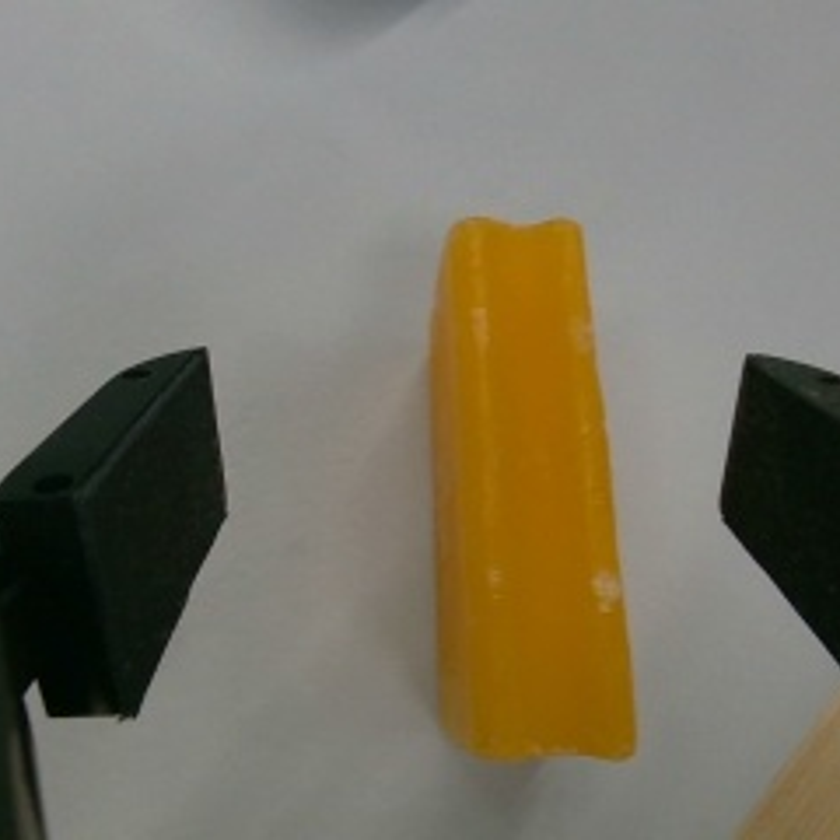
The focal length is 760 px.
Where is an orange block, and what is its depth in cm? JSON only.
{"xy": [533, 638], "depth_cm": 13.3}
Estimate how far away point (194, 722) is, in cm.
18.3
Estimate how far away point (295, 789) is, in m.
0.180
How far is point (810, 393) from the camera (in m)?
0.091
